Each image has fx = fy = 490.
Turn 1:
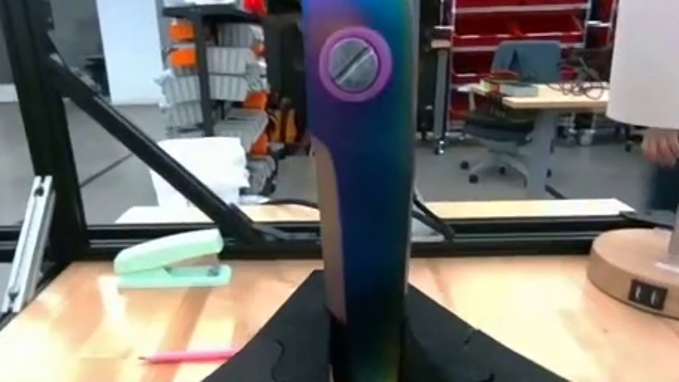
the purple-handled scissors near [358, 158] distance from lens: 7 cm
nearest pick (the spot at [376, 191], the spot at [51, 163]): the spot at [376, 191]
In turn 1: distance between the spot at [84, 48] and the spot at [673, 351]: 534 cm
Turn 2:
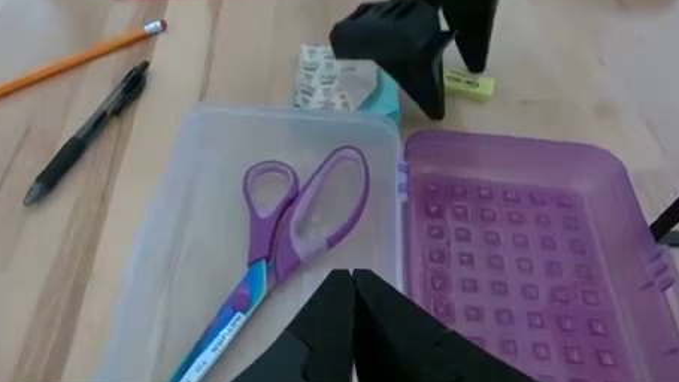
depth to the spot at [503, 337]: 25 cm
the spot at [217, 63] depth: 37 cm
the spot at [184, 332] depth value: 24 cm
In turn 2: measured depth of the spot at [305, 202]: 28 cm
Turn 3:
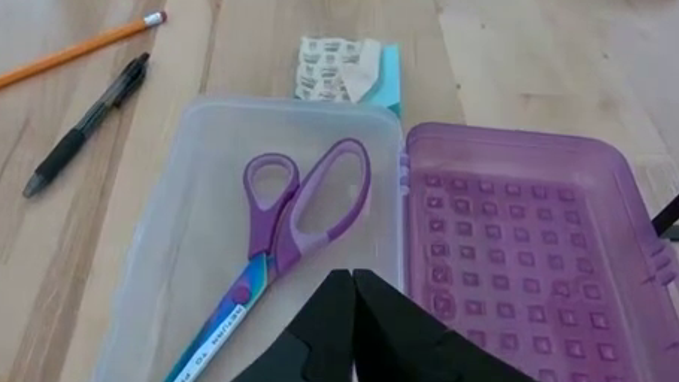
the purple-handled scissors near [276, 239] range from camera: 26 cm
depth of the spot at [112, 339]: 23 cm
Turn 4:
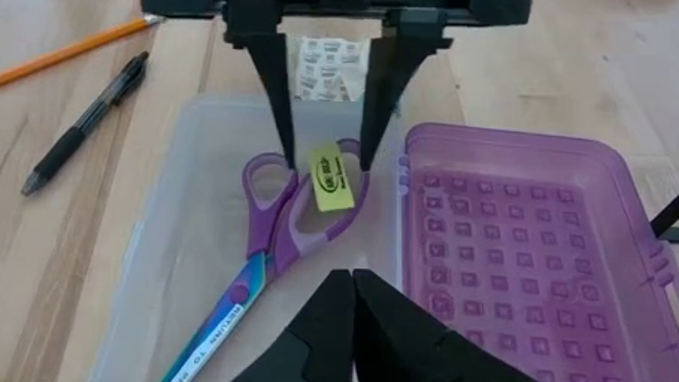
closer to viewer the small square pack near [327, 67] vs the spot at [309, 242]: the spot at [309, 242]
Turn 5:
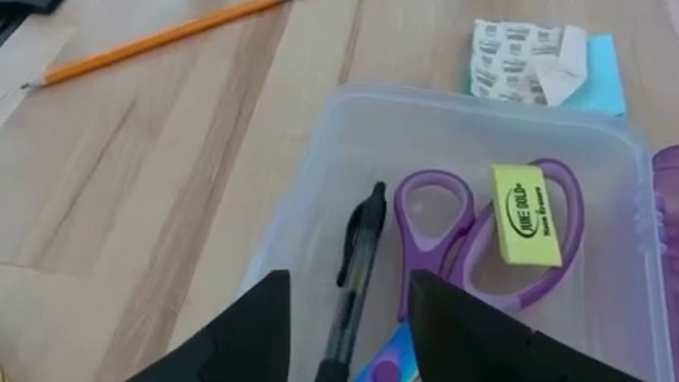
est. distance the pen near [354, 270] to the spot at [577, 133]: 11 cm
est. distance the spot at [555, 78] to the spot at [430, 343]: 21 cm
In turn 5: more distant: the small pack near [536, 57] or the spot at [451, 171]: the small pack near [536, 57]
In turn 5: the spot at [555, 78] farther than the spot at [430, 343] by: 16 cm
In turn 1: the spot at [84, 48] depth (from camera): 466 cm
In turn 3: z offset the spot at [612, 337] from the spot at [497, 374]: 20 cm
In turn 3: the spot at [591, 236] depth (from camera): 30 cm
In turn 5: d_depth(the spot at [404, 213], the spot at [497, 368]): 14 cm
